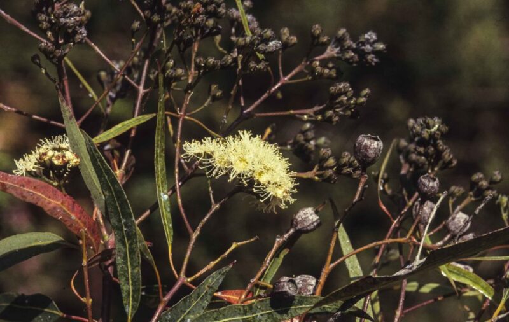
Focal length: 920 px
Input: which one closer to camera, the bud cluster at column 426, row 146 or the thin twig at column 221, row 258?
Output: thin twig
Input: How wide should I open the fingers to get around the bud cluster at column 426, row 146? Use cm. Digits only.
Output: 2.6
Input: Give me the width of the thin twig at column 221, row 258, please. Use cm. Digits only.
Output: 0.2
